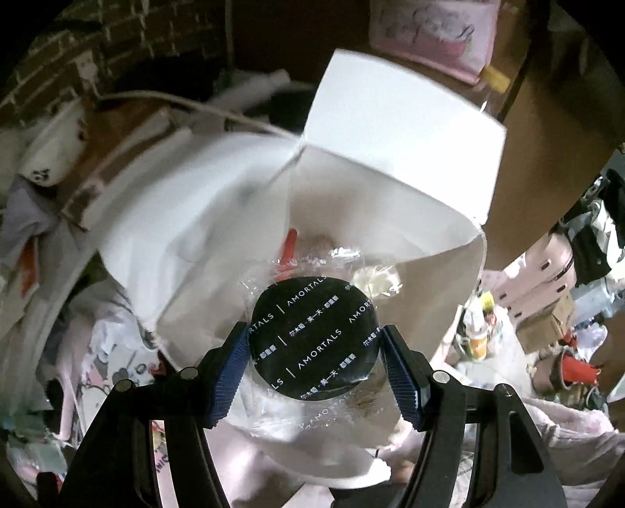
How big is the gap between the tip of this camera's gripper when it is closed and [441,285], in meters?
0.097

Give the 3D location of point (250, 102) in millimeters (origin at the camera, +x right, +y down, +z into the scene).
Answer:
(-92, -247, 293)

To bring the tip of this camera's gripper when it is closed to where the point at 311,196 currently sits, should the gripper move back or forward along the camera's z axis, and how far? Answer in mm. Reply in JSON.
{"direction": "forward", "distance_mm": 64}

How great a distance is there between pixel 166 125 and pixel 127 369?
27.5 centimetres

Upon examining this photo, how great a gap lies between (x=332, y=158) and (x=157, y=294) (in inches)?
5.36

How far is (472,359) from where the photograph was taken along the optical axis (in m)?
0.676

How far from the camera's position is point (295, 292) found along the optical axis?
4.63 inches

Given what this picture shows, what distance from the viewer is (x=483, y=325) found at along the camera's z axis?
67.8 centimetres

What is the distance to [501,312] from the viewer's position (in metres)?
0.703

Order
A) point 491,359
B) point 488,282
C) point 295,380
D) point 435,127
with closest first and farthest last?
1. point 295,380
2. point 435,127
3. point 491,359
4. point 488,282

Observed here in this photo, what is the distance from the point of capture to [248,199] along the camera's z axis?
128 millimetres

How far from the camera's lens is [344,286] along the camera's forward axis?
122mm

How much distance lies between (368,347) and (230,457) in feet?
0.658

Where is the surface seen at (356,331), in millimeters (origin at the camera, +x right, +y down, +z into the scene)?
(20, 30, 107)

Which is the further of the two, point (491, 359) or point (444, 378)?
point (491, 359)

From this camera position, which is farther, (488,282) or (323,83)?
(488,282)

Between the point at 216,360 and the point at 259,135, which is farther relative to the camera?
the point at 259,135

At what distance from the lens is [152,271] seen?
0.357ft

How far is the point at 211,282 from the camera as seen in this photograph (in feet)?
0.428

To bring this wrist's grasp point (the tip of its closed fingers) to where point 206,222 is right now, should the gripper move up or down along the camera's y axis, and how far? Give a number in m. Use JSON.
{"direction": "up", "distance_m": 0.059}

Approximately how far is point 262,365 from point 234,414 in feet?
0.111

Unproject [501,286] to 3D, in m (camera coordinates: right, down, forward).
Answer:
(0.886, 0.093, 0.868)

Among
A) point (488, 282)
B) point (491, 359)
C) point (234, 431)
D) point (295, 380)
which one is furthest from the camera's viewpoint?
point (488, 282)

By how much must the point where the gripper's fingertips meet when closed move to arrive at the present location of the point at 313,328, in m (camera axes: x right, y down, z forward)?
(0.001, -0.006, -0.023)

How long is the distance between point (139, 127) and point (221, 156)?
0.443ft

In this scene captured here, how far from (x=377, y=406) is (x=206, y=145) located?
21.7 centimetres

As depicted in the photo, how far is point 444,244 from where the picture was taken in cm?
17.0
